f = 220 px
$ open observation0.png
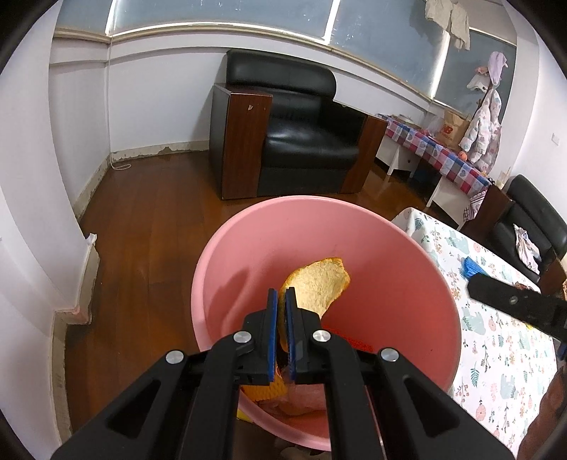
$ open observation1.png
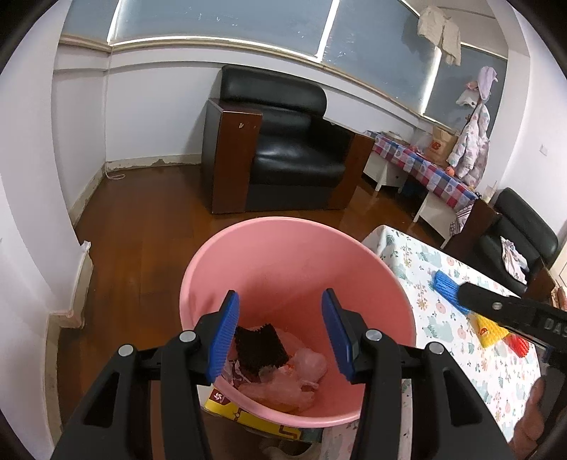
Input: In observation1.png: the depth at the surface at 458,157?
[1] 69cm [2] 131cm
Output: 2
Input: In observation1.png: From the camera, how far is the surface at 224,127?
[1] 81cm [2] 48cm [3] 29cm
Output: 1
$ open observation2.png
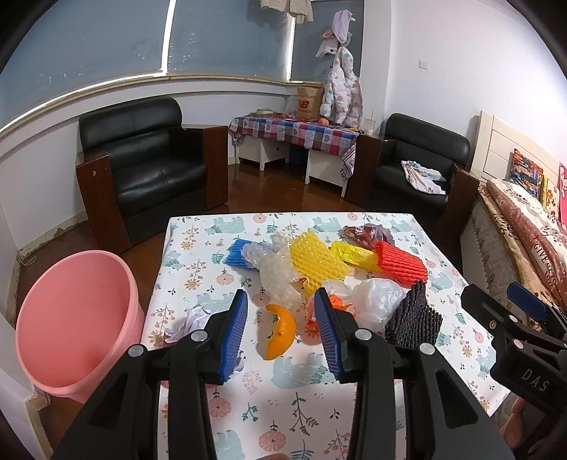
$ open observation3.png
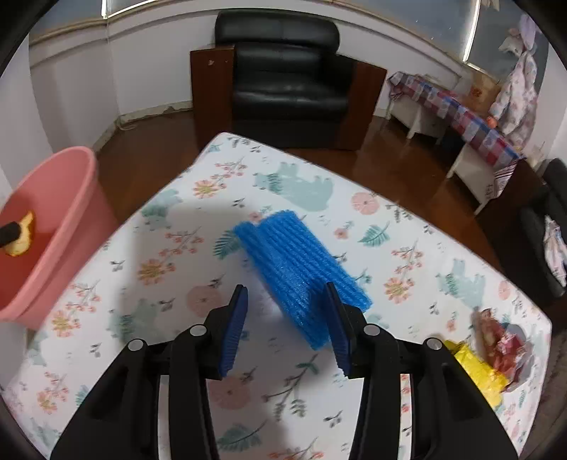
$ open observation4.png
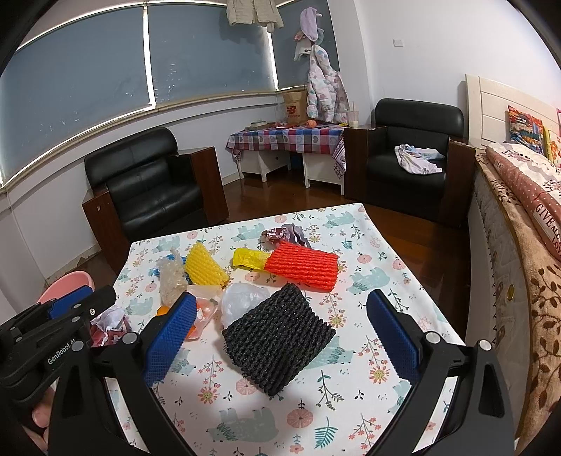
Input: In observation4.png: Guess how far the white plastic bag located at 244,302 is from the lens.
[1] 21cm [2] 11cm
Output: 1
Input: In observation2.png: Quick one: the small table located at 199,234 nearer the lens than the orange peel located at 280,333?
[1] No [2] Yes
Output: 1
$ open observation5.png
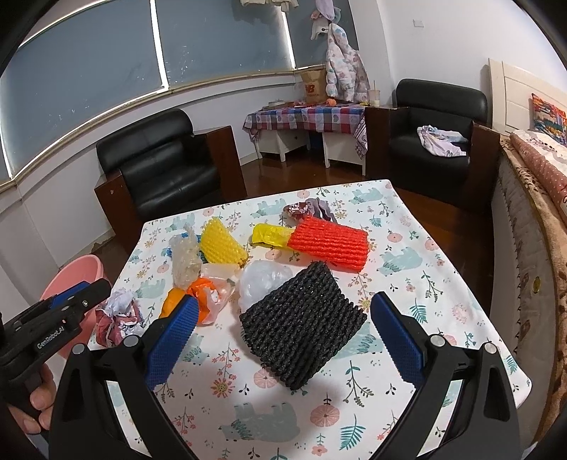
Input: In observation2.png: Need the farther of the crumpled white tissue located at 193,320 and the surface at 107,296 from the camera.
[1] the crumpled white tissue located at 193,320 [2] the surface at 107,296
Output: 2
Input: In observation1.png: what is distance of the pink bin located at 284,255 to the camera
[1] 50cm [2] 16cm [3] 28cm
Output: 3
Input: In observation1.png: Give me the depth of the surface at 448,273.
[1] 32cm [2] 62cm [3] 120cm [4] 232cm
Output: 1
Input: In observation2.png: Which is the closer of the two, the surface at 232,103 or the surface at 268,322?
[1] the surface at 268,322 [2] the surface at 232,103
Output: 1
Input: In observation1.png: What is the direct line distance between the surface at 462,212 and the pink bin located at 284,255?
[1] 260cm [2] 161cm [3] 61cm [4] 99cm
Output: 2
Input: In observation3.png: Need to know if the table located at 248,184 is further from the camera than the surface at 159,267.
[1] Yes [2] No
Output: 1
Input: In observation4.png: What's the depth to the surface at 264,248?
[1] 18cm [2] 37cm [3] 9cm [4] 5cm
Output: 2
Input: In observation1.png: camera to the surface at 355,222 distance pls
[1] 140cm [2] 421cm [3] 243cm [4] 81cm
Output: 1
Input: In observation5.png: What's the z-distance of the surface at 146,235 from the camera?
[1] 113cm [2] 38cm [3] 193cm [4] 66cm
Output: 2
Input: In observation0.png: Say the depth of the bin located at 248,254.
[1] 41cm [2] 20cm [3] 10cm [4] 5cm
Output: 2
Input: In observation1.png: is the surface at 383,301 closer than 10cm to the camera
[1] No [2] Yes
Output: 1
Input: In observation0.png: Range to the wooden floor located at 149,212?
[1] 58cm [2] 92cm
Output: 2
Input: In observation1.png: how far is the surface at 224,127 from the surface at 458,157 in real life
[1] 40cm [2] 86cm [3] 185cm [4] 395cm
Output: 3
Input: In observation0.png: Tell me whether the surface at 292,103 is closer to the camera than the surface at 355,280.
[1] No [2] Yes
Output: 1
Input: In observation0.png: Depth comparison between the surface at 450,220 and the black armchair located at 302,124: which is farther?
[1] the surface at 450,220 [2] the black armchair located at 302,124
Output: 1
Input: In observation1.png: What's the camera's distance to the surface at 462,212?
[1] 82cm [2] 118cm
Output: 2
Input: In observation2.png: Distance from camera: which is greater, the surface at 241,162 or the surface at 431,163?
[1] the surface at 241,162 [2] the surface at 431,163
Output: 1
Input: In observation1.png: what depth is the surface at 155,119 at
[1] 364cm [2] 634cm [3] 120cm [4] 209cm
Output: 3
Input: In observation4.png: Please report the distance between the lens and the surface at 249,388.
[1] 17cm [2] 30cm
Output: 1
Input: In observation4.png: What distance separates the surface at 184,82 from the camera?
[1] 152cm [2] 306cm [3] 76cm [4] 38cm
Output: 1
